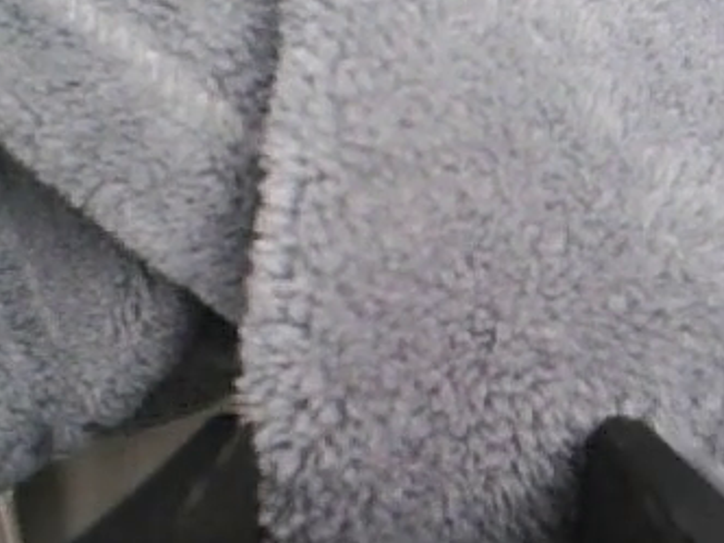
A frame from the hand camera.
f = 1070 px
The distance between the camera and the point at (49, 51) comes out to 0.14m.
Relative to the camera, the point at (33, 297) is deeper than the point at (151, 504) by 0.05m.
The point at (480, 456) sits 0.11m from the camera.
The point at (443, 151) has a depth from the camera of 0.12m.
